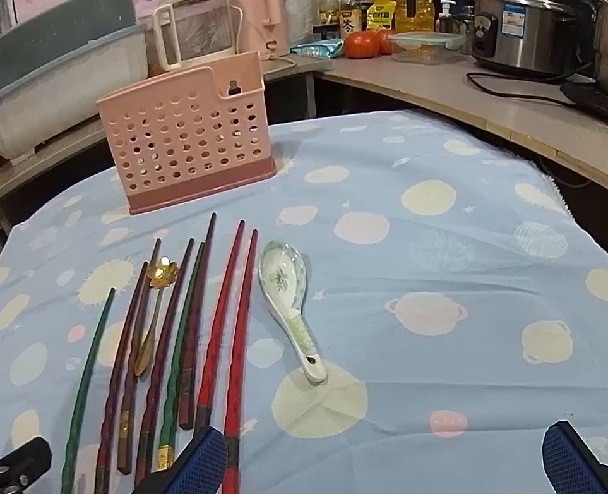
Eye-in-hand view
* **the surface at (291, 134) distance to camera:** 0.571 m
* **deeper object, the surface at (187, 315) vs the surface at (340, 45):** The surface at (340, 45)
* **shallower of the surface at (300, 104) and the surface at (414, 184):** The surface at (414, 184)
* **the surface at (79, 335) observed depth:** 0.284 m
* **the surface at (300, 104) to the surface at (248, 310) dist:** 0.730 m
